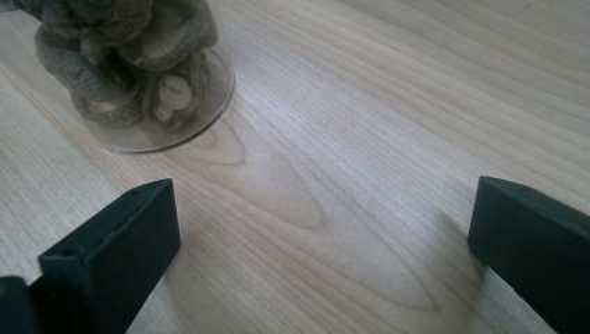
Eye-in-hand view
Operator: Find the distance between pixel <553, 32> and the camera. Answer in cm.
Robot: 8.1 centimeters or so.
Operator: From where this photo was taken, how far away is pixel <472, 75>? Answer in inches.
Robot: It's 2.9 inches away.
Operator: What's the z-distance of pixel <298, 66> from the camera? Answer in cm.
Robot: Somewhere near 7.6 centimeters.
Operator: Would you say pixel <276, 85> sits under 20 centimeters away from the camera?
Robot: yes
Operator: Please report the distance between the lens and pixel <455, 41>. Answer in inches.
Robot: 3.1 inches, roughly.
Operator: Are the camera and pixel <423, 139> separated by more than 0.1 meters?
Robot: no
